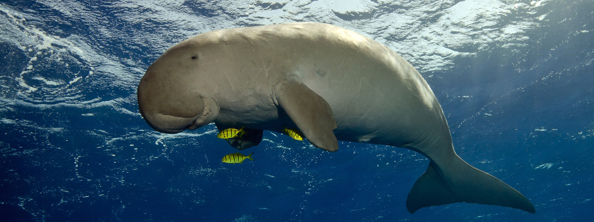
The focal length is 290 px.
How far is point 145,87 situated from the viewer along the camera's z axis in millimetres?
1650

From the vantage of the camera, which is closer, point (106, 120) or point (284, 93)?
point (284, 93)

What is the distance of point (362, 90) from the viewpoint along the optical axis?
2282 mm

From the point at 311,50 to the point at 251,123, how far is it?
0.78 m

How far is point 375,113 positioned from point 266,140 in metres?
9.69

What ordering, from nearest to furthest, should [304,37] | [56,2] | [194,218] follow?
[304,37] < [56,2] < [194,218]

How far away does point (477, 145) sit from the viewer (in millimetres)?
14928

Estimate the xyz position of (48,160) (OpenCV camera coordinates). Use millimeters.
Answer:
(-10716, 2115, 12510)

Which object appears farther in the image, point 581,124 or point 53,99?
point 581,124

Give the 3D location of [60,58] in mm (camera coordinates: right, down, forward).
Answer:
(-5462, -1205, 6710)

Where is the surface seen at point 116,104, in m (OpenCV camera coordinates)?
(-5.57, -0.19, 8.96)

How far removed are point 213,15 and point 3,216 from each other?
2363 cm

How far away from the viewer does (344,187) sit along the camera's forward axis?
1912cm

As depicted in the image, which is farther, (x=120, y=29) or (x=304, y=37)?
(x=120, y=29)

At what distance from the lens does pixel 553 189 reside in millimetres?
25114

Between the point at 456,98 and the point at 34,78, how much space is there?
12728 millimetres

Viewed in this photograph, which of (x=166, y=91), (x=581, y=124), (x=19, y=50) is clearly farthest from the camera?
(x=581, y=124)

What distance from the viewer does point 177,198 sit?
18058mm

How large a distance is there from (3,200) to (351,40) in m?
22.7

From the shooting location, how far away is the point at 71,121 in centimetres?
975

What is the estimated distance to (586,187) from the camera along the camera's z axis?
25.1 meters

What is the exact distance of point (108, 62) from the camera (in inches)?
279

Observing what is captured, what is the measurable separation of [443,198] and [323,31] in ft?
11.8
